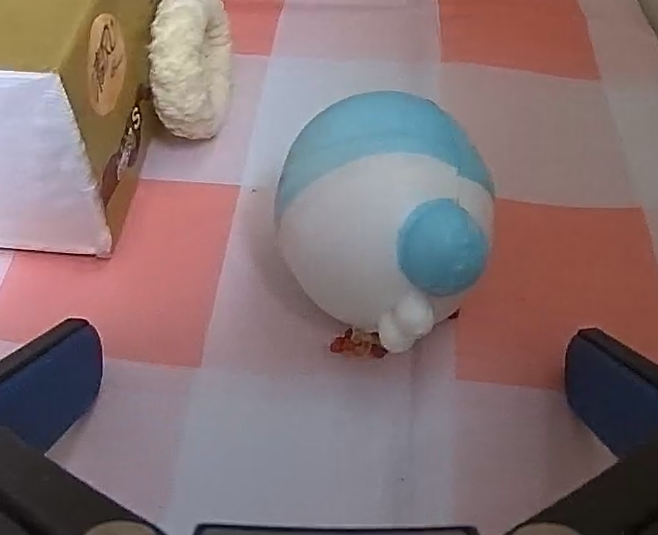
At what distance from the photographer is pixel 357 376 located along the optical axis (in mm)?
157

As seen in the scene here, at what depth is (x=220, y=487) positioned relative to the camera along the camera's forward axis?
14.0 centimetres

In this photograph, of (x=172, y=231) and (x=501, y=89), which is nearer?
(x=172, y=231)

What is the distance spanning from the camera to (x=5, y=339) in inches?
6.31

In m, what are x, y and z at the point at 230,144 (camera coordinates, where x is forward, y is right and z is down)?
(0.201, -0.028, -0.034)

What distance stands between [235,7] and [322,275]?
0.14m

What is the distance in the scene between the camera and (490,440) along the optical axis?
0.15 meters

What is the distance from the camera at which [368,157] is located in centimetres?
13.6

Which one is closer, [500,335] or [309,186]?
[309,186]

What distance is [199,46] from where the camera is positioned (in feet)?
0.60

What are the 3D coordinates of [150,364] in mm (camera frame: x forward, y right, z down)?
(157, -40, 22)

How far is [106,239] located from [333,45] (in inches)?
4.21

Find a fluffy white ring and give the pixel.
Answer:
(192,62)

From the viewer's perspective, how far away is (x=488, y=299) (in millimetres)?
169

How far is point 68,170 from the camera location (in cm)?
14.9

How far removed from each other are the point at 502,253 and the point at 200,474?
0.09 m

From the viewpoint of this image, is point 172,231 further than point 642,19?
No

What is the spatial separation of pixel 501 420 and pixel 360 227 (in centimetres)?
5.3
